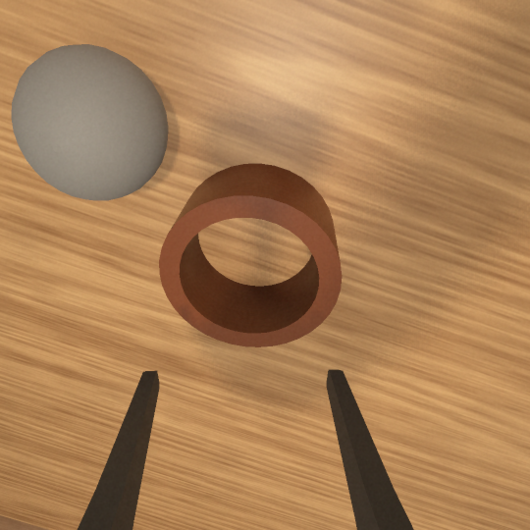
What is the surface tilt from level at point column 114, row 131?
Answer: 38 degrees
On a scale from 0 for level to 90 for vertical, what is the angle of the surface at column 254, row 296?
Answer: 90 degrees
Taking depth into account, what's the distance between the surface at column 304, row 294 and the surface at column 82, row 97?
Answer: 15.3 cm
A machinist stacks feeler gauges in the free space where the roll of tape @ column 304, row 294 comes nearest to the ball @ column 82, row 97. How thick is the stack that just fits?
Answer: 2.4 cm
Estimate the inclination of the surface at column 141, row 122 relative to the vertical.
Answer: 27 degrees
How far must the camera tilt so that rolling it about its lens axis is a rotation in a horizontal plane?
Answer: 33 degrees
